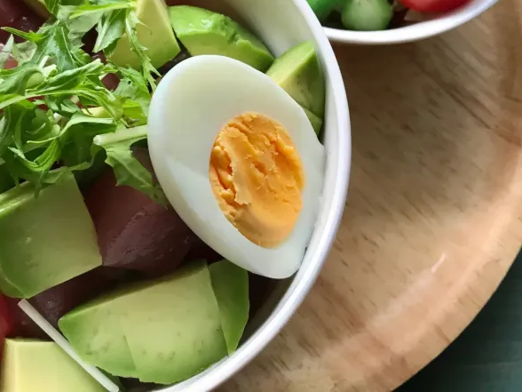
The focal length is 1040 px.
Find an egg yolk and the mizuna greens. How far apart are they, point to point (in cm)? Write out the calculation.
Egg yolk: pixel (257, 178), depth ≈ 24.0 cm
Mizuna greens: pixel (48, 91), depth ≈ 22.4 cm
Gap in the image plane ≈ 5.0 cm
Depth gap = 24.0 - 22.4 = 1.6 cm
Total distance = √(gap in the image plane² + depth gap²) = √(5.0² + 1.6²) = 5.2 cm
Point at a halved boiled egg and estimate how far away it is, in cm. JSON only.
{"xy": [238, 162], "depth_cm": 23.9}
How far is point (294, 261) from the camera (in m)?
0.234
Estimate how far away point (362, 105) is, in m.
0.303
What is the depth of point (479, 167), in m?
0.295
